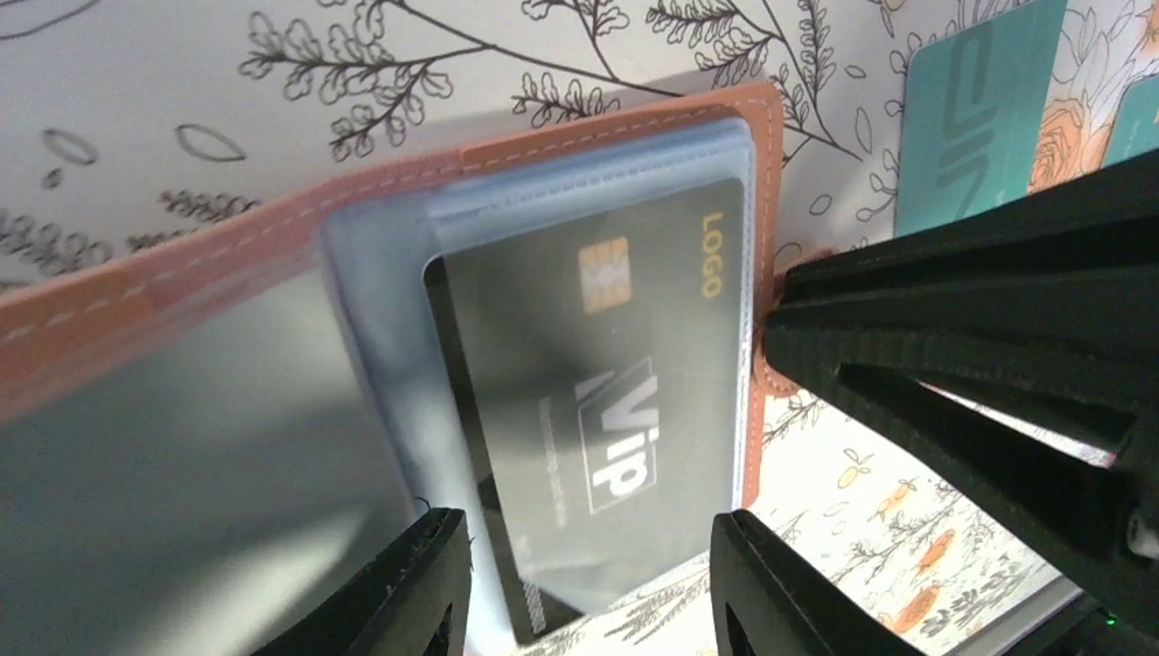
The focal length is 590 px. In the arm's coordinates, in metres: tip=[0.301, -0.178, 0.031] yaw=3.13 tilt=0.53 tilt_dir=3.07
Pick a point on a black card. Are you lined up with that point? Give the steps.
Black card: at (585, 308)
Going straight down, the gripper lands at: (556, 492)
Gap right in the image ≈ 0.008 m
Gap up in the image ≈ 0.034 m
Image right, in the arm's axes = (cos(yaw), sin(yaw)) = (cos(3.13), sin(3.13)) = (-1.000, 0.012)
Image up, in the arm's axes = (-sin(yaw), cos(yaw)) = (-0.012, -1.000)
Move = gap right × image right + gap up × image up = 0.008 × (-1.000, 0.012) + 0.034 × (-0.012, -1.000) = (-0.008, -0.034) m
Target = tip + move = (0.301, -0.178) + (-0.008, -0.034) = (0.293, -0.212) m
Length of the move = √((-0.008)² + (-0.034)²) = 0.035 m
Lined up (within 0.02 m)? 0.035 ≥ 0.02, so no
